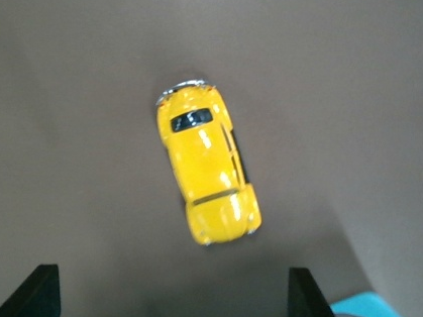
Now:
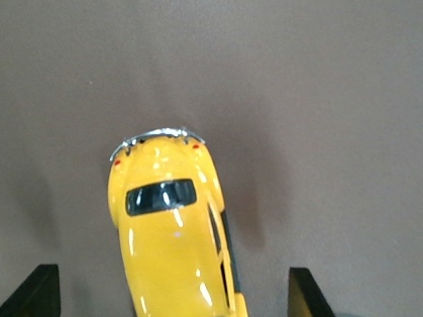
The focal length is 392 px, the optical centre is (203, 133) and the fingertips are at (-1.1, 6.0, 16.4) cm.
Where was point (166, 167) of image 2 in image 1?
[192, 102]
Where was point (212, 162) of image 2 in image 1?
[222, 99]
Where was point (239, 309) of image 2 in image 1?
[249, 191]
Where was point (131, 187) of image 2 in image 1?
[172, 117]
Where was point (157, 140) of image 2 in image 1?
[185, 88]
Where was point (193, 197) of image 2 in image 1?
[210, 118]
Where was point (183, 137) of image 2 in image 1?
[201, 85]
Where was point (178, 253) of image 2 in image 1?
[204, 152]
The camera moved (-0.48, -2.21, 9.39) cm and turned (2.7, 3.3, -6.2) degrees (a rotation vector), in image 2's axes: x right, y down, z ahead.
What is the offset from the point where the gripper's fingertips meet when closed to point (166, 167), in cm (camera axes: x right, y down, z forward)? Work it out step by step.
Match in image 1: (192, 102)
Lens distortion: small
Without the rotation = (192, 102) rotated by (-2.7, -3.3, 6.2) degrees = (172, 118)
Shift in y = 118 − 167 = -49 px
Pixels from centre = 118 − 133 = -15 px
Depth = (focal length × move down − pixels from centre × move ahead) ÷ shift = (392 × (-2.21) − (-15) × 9.39) ÷ (-49) = (-866.32 − (-140.85)) ÷ (-49) = -725.47 ÷ (-49) = 14.8 cm
Right of the camera = (x − centre x) × depth ÷ focal length = (166 − 203) × 14.8 ÷ 392 = -1.4 cm
Down from the camera = (y − centre y) × depth ÷ focal length = (167 − 133) × 14.8 ÷ 392 = 1.3 cm
From the fingertips = (right, down, depth) − fingertips = (-1.4, 1.3, 14.8) − (-1.1, 6.0, 16.4) = (-0.3, -4.7, -1.6) cm
Between the fingers? no
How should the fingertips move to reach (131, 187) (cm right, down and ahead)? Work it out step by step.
Match in image 1: (172, 117)
Lens distortion: small
Without the rotation = (172, 117) rotated by (-2.7, -3.3, 6.2) degrees = (150, 131)
Shift in y = 131 − 187 = -56 px
Pixels from centre = 131 − 133 = -2 px
Depth = (focal length × move down − pixels from centre × move ahead) ÷ shift = (392 × (-2.21) − (-2) × 9.39) ÷ (-56) = (-866.32 − (-18.78)) ÷ (-56) = -847.54 ÷ (-56) = 15.1 cm
Right of the camera = (x − centre x) × depth ÷ focal length = (131 − 203) × 15.1 ÷ 392 = -2.8 cm
Down from the camera = (y − centre y) × depth ÷ focal length = (187 − 133) × 15.1 ÷ 392 = 2.1 cm
From the fingertips = (right, down, depth) − fingertips = (-2.8, 2.1, 15.1) − (-1.1, 6.0, 16.4) = (-1.7, -3.9, -1.3) cm
Between the fingers? no
